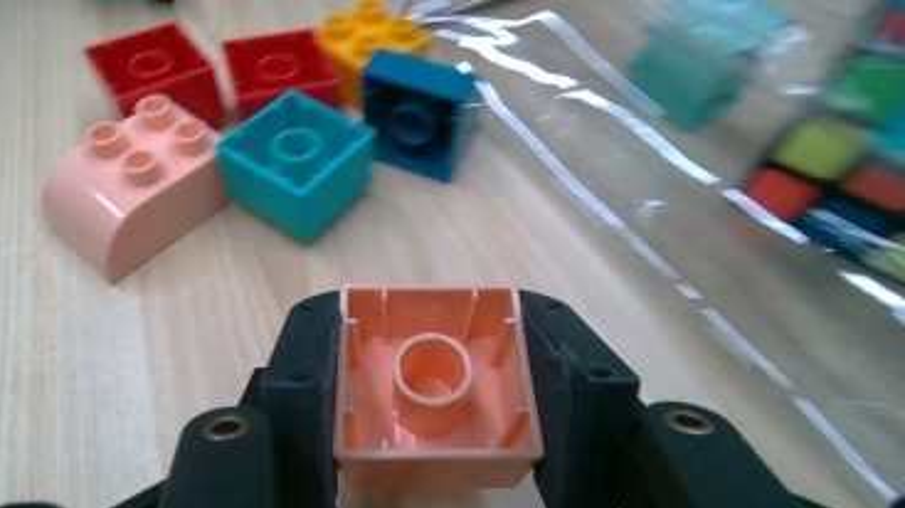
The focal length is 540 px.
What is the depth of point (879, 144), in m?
0.134
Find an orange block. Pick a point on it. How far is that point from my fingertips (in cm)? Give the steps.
Where the fingertips would meet: at (424, 327), depth ≈ 11.2 cm
Orange block: at (452, 400), depth ≈ 8.5 cm
Ahead = object depth − fingertip depth = 8.5 − 11.2 = -2.7 cm
Right of the fingertips ≈ 0.2 cm
Down from the fingertips ≈ 1.0 cm
Distance = √(ahead² + right² + down²) = √((-2.7)² + 0.2² + 1.0²) = 2.9 cm
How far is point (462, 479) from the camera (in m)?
0.083
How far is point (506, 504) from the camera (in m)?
0.117
